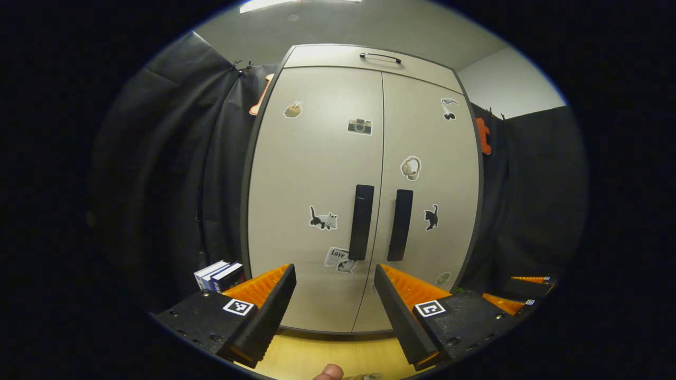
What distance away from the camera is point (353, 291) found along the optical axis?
295mm

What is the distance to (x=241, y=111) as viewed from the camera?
2.041 feet

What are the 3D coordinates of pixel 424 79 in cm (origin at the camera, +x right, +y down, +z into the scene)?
(23.1, -33.9, 30.1)

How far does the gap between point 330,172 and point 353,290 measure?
0.274 m

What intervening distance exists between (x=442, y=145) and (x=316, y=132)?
26.5 centimetres

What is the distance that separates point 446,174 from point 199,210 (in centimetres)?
88.0

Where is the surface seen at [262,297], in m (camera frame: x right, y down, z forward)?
(-0.049, 0.077, 0.082)

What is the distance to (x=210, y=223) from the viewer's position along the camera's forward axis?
58.5 cm

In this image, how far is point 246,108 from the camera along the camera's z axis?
62.5 cm

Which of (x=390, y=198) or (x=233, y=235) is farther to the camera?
(x=233, y=235)

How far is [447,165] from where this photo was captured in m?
0.298

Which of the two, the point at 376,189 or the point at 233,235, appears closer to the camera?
the point at 376,189

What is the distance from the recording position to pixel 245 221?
0.288 meters

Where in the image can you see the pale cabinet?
(317, 173)

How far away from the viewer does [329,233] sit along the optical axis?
0.293 m

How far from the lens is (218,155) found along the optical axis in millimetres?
596

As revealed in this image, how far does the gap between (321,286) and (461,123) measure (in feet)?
1.750

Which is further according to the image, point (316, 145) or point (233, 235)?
point (233, 235)
